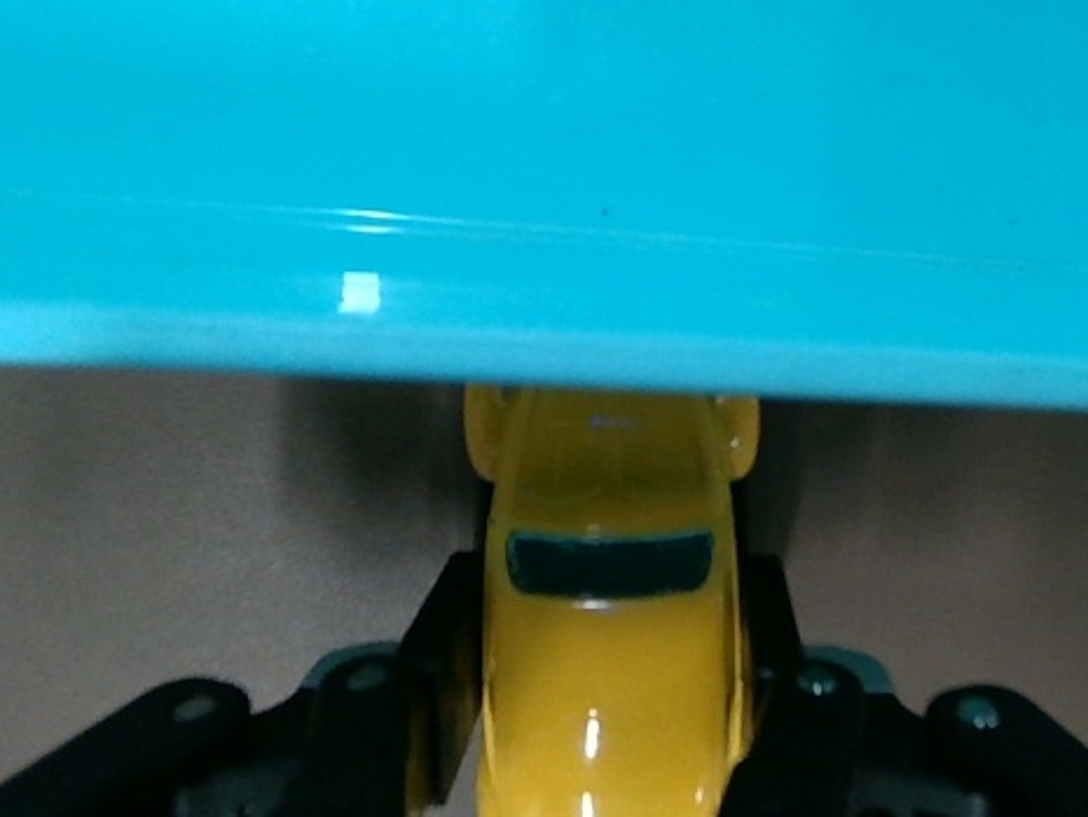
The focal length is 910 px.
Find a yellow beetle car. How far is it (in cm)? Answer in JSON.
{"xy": [614, 635], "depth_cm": 12.9}
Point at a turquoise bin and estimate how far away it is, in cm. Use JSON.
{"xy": [878, 55], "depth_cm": 16.9}
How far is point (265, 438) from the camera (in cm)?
15.9
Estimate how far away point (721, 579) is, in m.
0.135
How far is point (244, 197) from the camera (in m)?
0.155
